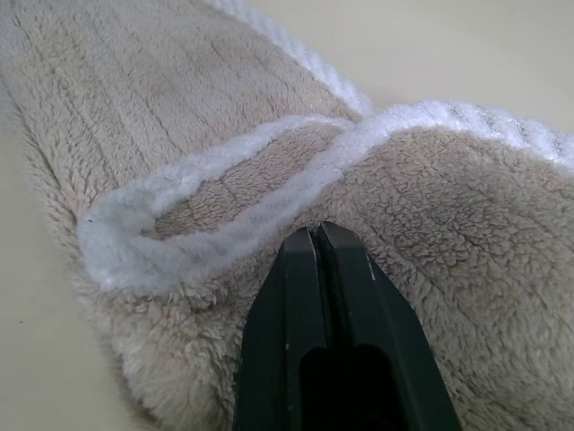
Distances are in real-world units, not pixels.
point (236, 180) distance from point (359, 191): 3.6 cm.
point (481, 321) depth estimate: 7.6 cm.
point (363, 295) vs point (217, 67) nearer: Point (363, 295).
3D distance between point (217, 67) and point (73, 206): 7.4 cm.
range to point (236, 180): 10.5 cm.
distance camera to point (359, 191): 9.9 cm.
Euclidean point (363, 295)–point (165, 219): 5.6 cm.
